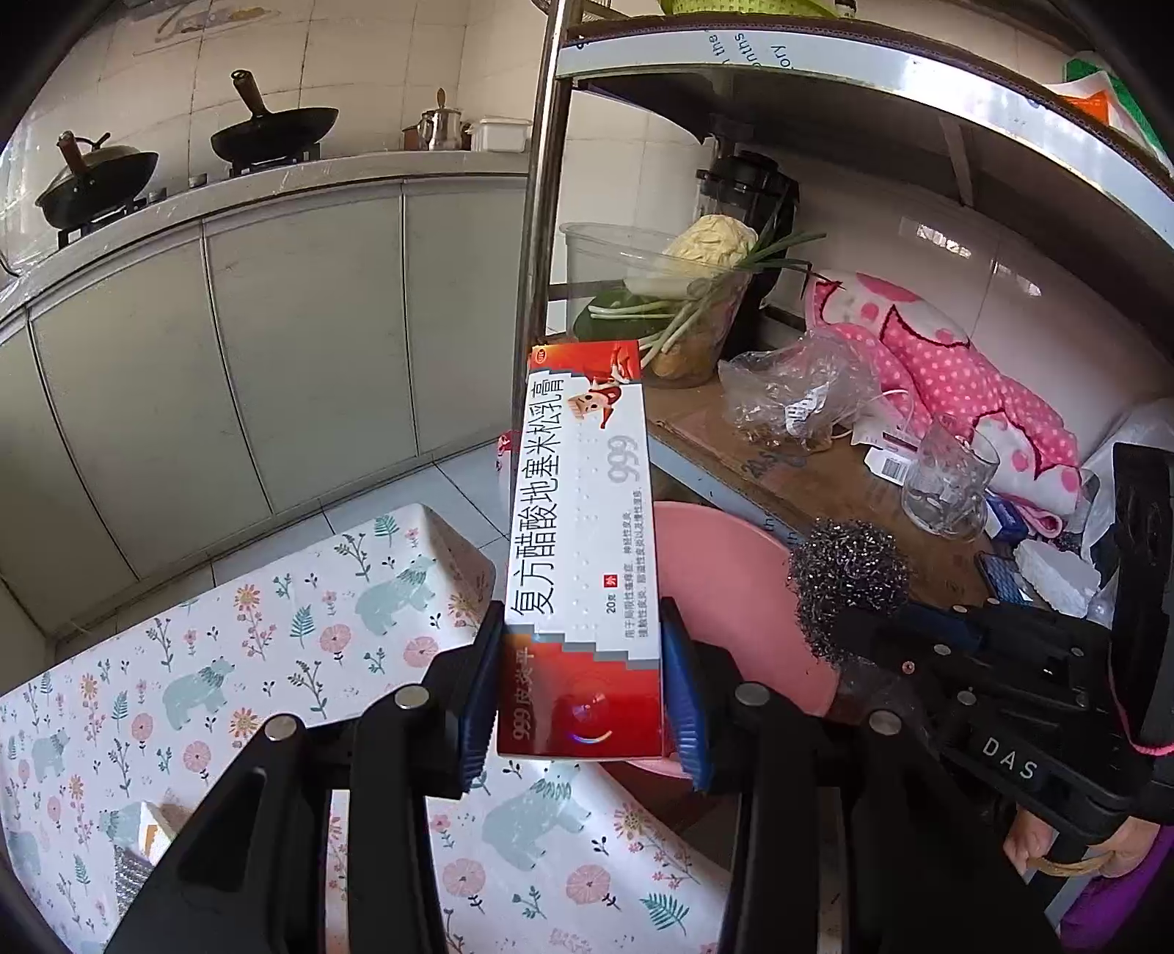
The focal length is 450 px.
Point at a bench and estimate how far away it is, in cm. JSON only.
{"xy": [294, 646], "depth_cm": 23.9}
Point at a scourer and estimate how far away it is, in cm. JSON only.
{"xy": [852, 573], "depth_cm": 15.0}
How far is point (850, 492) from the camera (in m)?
0.363
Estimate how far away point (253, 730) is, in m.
0.190
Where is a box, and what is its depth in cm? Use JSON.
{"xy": [580, 543], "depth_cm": 11.8}
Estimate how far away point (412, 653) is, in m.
0.255
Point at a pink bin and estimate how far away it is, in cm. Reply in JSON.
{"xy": [742, 588], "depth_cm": 38.4}
